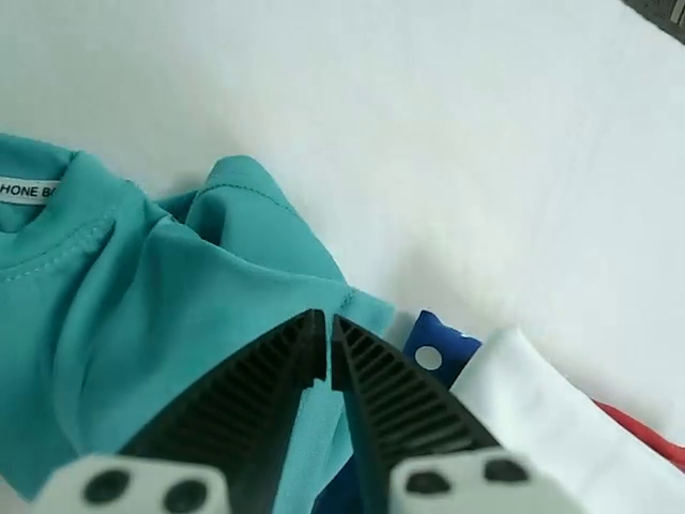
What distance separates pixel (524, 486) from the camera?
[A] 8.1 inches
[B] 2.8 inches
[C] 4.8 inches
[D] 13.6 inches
B
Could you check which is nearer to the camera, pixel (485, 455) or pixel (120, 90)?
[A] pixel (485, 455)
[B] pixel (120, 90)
A
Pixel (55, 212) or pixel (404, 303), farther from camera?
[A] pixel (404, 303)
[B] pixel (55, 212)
A
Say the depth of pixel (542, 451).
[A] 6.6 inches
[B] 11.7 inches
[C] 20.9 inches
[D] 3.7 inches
A
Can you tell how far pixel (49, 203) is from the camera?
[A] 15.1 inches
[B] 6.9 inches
B
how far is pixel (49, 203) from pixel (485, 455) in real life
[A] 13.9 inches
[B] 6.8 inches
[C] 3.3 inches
B
